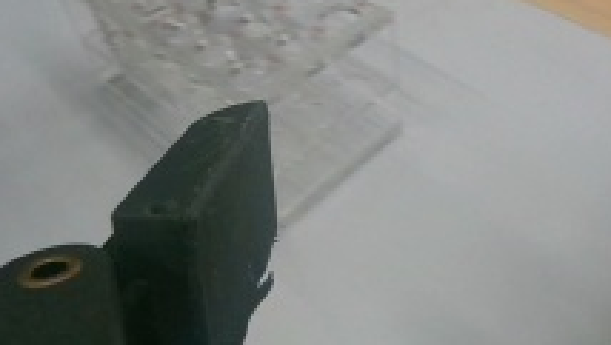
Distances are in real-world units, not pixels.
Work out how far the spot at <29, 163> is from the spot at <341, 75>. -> 16.1 cm
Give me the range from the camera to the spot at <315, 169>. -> 29.7 cm
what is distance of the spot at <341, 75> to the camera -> 29.5 cm
